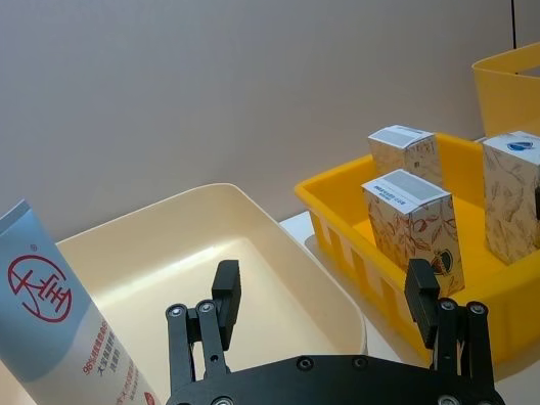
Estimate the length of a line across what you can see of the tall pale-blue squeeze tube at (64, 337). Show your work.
True size ≈ 5.2 cm
Opposite edges: (12, 372), (100, 314)
Size in the image = √((100 − 12)² + (372 − 314)²) = 105 px
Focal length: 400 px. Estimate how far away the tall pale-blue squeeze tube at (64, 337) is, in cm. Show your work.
Depth = focal length × true size ÷ size in the image = 400 × 5.2 ÷ 105 = 19.8 cm
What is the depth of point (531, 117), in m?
0.418
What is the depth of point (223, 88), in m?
0.443
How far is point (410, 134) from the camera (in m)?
0.370
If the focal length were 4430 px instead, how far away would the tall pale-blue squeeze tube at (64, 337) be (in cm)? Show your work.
Depth = focal length × true size ÷ size in the image = 4430 × 5.2 ÷ 105 = 219.4 cm
